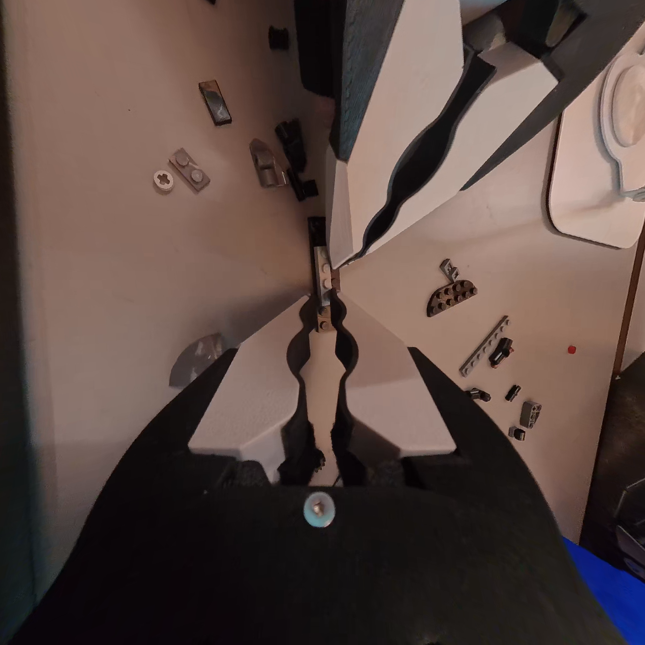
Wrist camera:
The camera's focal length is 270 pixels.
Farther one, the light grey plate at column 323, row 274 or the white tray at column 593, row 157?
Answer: The white tray.
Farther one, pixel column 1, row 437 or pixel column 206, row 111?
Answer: Pixel column 206, row 111.
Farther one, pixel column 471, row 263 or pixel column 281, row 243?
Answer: Pixel column 471, row 263.
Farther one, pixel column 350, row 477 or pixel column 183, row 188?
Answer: Pixel column 350, row 477.
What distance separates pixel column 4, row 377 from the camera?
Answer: 10.2 cm.
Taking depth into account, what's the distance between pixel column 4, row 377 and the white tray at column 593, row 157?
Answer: 41.8 cm.
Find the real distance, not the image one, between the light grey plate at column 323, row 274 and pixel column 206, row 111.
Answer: 9.2 cm.
